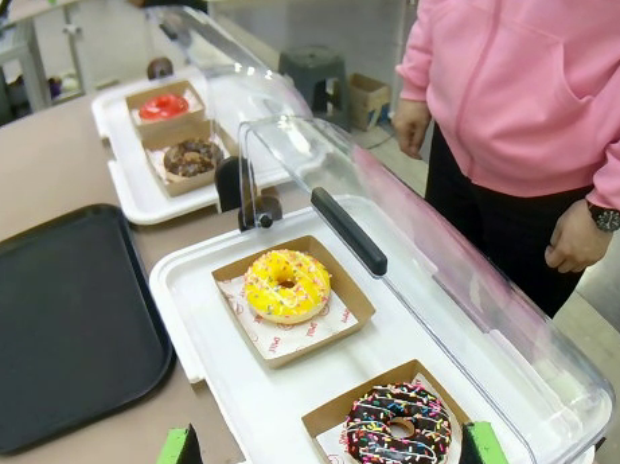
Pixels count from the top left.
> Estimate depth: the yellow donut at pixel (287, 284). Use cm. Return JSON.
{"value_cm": 53.4}
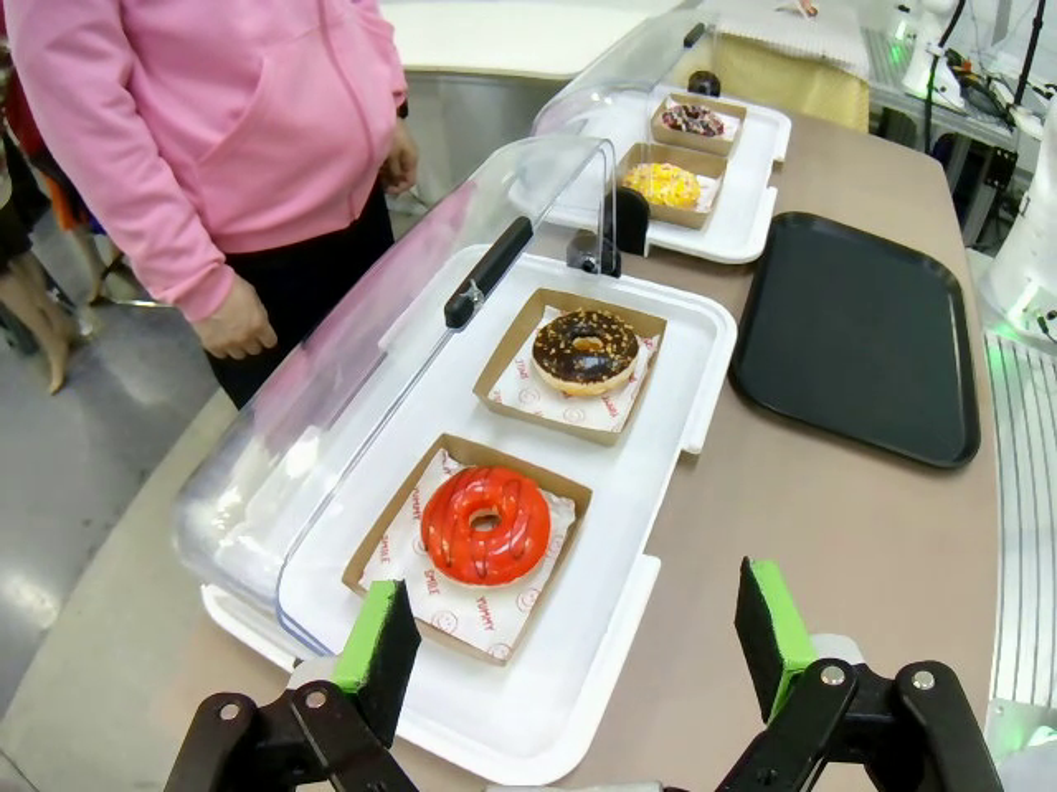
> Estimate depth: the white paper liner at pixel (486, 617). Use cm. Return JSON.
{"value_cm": 40.3}
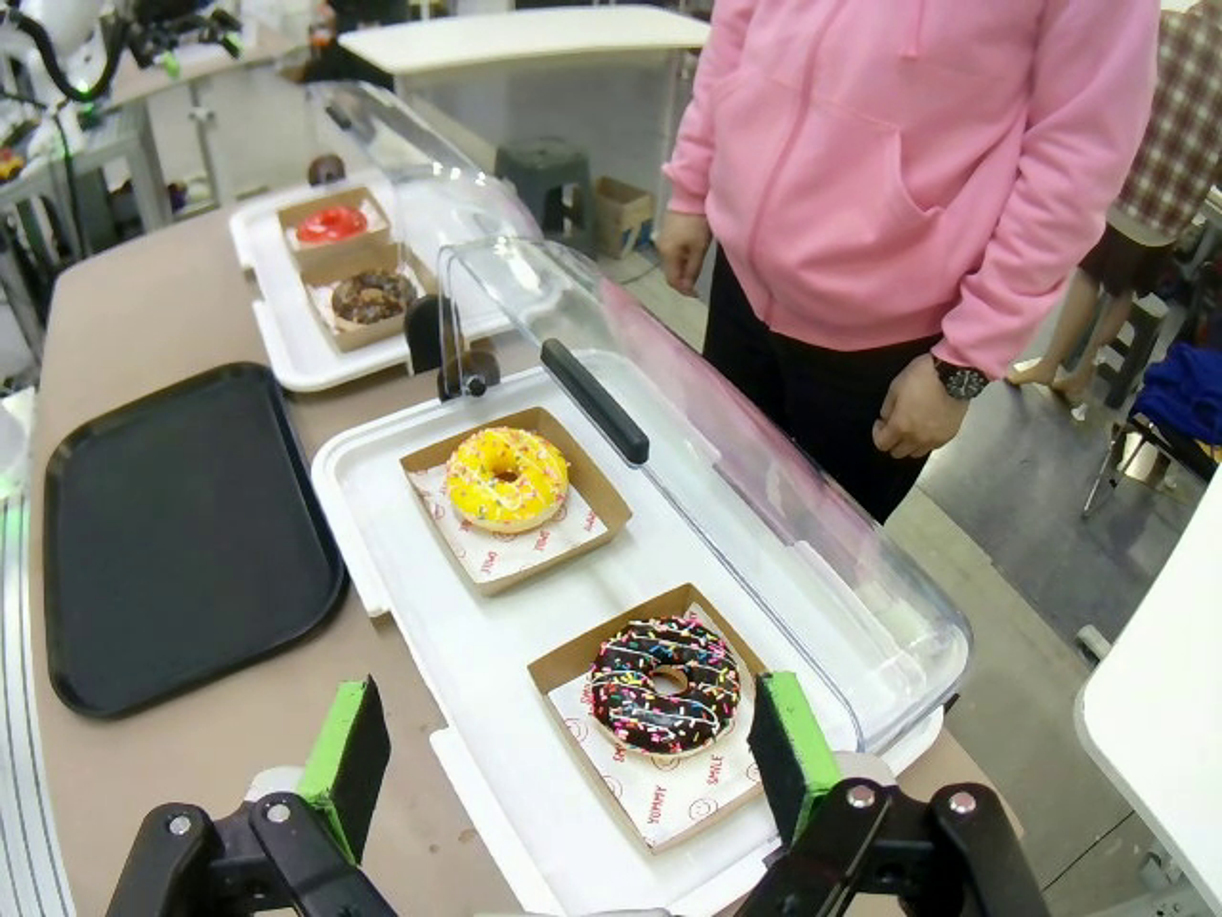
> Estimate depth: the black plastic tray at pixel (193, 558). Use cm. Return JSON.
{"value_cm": 48.5}
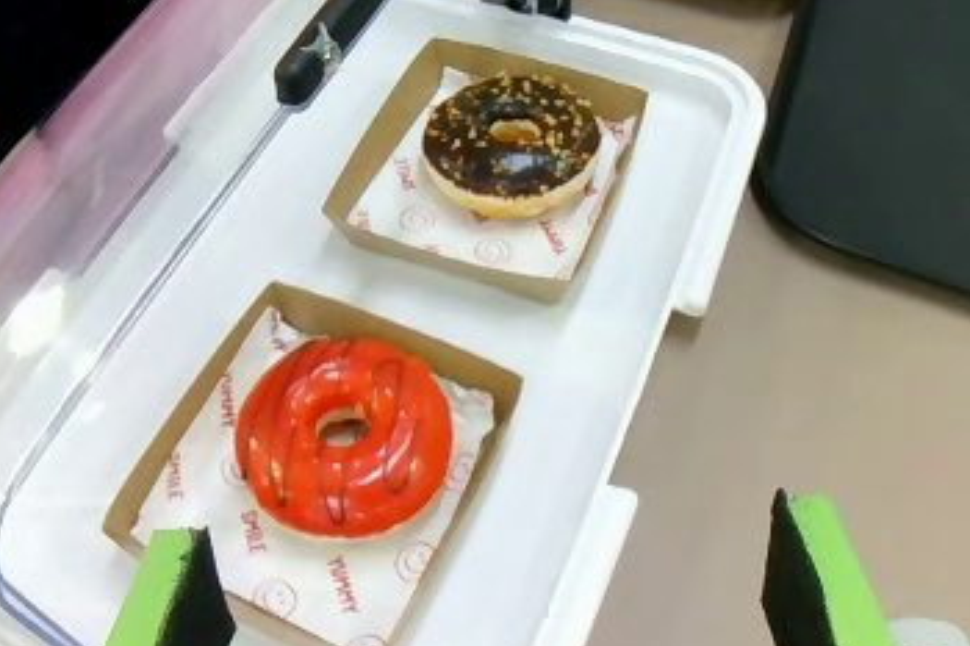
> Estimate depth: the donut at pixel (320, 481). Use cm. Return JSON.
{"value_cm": 39.8}
